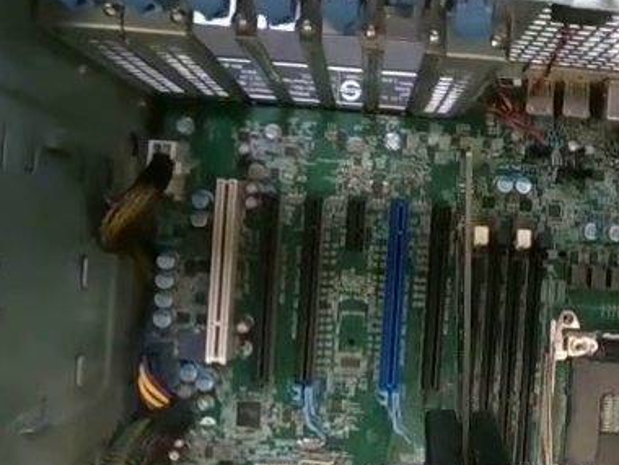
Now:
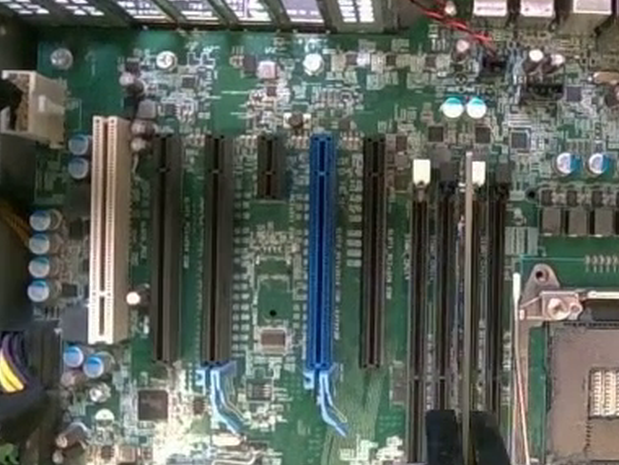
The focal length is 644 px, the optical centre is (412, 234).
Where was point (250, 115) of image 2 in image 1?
[339, 179]
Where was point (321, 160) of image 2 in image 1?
[400, 221]
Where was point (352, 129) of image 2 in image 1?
[421, 195]
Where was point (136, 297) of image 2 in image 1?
[244, 326]
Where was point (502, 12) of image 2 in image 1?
[549, 111]
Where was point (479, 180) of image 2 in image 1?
[525, 244]
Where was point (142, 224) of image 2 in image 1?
[246, 265]
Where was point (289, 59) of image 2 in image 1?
[372, 136]
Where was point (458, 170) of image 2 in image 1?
[511, 237]
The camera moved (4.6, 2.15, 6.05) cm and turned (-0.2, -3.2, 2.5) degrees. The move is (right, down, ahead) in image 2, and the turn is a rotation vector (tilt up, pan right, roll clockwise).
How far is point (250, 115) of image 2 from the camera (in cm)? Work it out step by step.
Same point in image 1: (339, 179)
Lens distortion: small
With the camera's turn undone = (339, 179) rotated by (0.2, 3.2, -2.5) degrees = (373, 179)
Shift in x = 373 - 250 = 123 px
Pixels from centre = 373 - 412 = -39 px
Depth = (focal length · move right - pixels from centre · move ahead) / shift = (644 · 4.6 - (-39) · 6.05) / 123 = (2962.4 - (-235.95)) / 123 = 3198.35 / 123 = 26.0 cm
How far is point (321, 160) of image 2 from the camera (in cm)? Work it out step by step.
Same point in image 1: (400, 221)
Lens distortion: small
With the camera's turn undone = (400, 221) rotated by (0.2, 3.2, -2.5) degrees = (435, 218)
Shift in x = 435 - 321 = 114 px
Pixels from centre = 435 - 412 = 23 px
Depth = (focal length · move right - pixels from centre · move ahead) / shift = (644 · 4.6 - 23 · 6.05) / 114 = (2962.4 - 139.15) / 114 = 2823.25 / 114 = 24.8 cm
